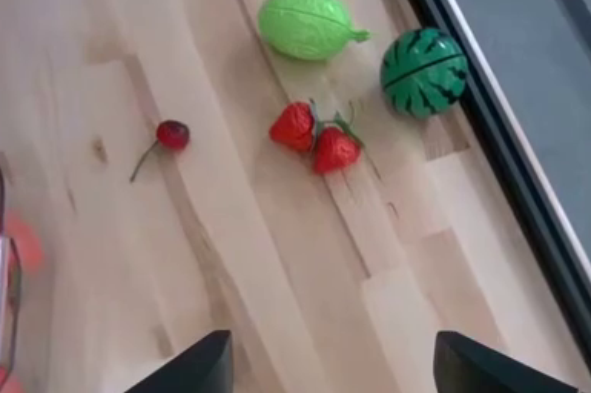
> Is the breadth of the dark green melon smaller than 14 cm?
[a] Yes
[b] No
a
> Compute the norm of the vector from the light green fruit near [309, 23] to the cherry near [169, 137].
[a] 18 cm
[b] 13 cm
b
